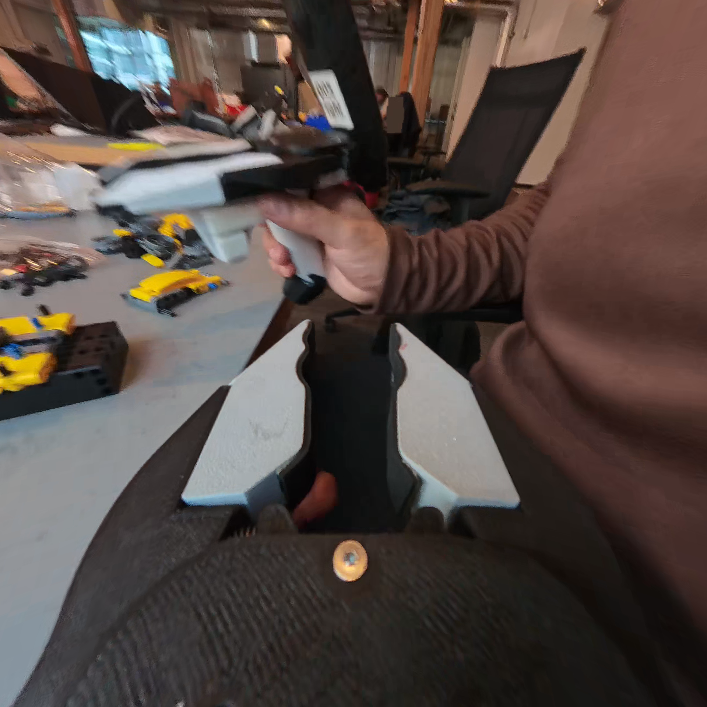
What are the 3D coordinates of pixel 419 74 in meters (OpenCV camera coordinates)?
(0.655, -2.754, 2.925)

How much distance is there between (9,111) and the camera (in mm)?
3075

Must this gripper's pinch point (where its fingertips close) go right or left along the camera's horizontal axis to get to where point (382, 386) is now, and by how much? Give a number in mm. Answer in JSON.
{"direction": "right", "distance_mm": 31}

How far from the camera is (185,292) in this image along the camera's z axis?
28.7cm

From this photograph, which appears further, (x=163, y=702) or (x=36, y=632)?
(x=36, y=632)

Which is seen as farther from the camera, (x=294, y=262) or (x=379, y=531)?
(x=294, y=262)

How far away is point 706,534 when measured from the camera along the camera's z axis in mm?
104

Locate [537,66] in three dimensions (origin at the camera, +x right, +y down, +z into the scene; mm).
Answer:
(543, -848, 878)

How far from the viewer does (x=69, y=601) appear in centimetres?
4.8

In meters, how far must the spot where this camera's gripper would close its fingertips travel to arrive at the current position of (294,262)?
0.130

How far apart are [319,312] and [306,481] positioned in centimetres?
154.8

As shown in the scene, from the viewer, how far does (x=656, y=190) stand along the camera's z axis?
0.125 m

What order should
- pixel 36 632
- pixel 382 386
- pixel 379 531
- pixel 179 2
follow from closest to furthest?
pixel 36 632 < pixel 379 531 < pixel 382 386 < pixel 179 2

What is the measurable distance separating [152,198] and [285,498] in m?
0.172

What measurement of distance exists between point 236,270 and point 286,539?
0.359 meters

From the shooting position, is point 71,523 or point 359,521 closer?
point 71,523

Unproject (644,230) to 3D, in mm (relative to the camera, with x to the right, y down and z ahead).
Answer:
(126, -53, 128)

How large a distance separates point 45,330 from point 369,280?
0.734 ft

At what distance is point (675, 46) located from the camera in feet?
0.427

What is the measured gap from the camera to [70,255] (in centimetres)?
34.4

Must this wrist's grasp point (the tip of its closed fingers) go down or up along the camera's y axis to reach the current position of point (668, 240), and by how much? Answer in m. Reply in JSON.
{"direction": "up", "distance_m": 0.031}

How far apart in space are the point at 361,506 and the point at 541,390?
15.1cm

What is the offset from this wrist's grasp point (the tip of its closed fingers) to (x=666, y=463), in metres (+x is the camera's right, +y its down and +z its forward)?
(0.126, 0.059, -0.033)

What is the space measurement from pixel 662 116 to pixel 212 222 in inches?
9.03

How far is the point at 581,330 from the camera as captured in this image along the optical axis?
15.9cm

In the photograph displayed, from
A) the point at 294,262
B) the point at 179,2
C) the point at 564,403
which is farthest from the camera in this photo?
the point at 179,2

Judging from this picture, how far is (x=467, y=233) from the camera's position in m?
0.286
